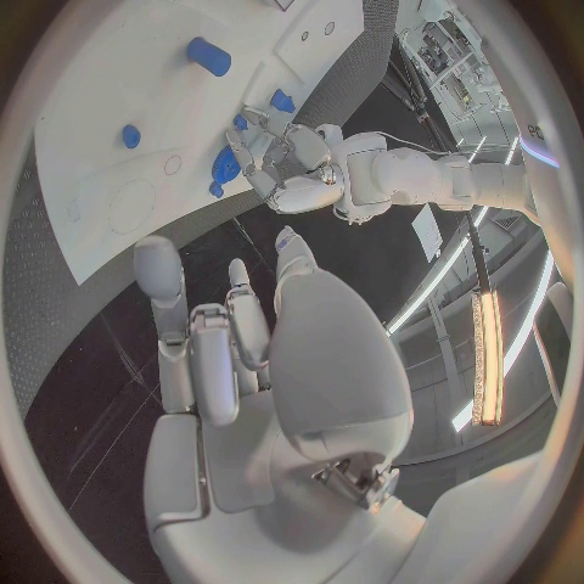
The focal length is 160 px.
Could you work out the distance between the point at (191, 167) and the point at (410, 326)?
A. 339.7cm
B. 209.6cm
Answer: A
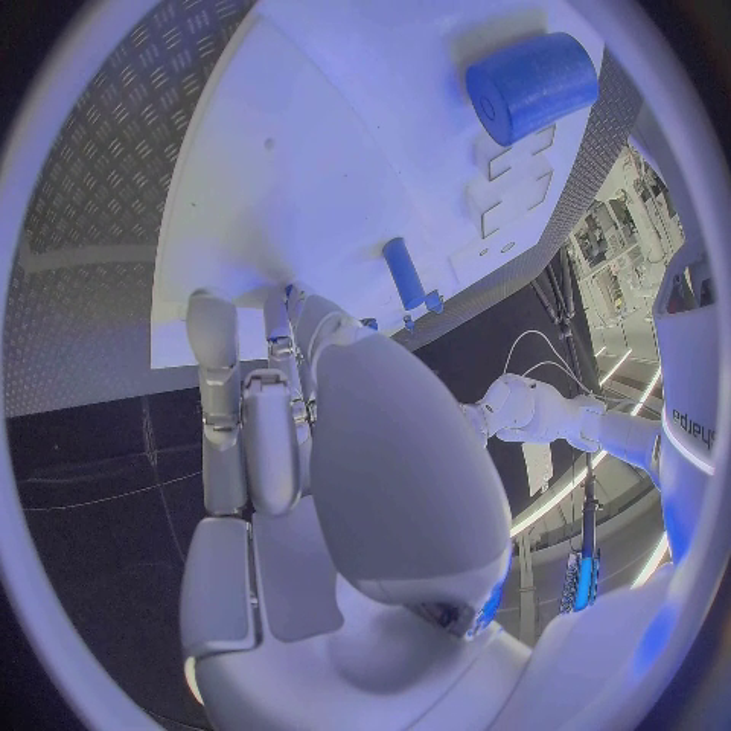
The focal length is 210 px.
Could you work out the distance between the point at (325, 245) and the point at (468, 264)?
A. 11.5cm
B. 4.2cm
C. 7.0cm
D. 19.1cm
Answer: D
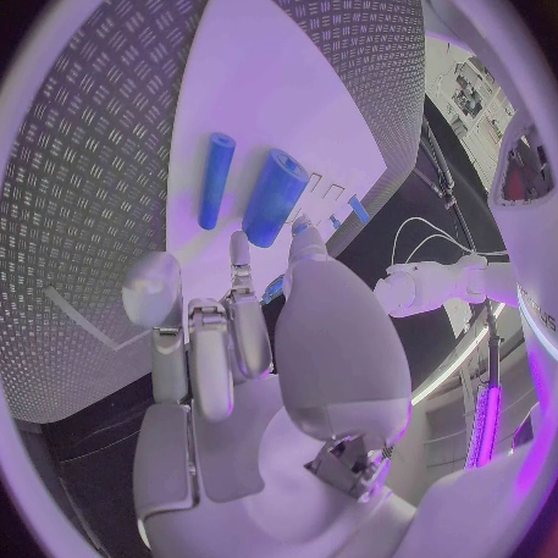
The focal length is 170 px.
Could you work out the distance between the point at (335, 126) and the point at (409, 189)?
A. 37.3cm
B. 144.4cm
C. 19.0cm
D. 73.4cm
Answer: D
